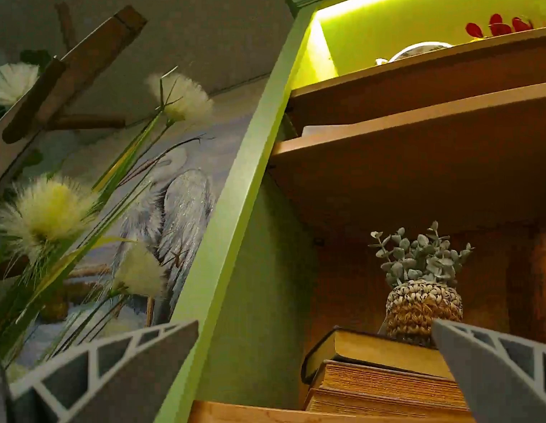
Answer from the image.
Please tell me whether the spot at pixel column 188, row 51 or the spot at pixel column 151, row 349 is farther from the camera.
spot at pixel column 188, row 51
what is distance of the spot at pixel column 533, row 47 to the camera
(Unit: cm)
39
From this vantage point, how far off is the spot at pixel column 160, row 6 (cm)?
129
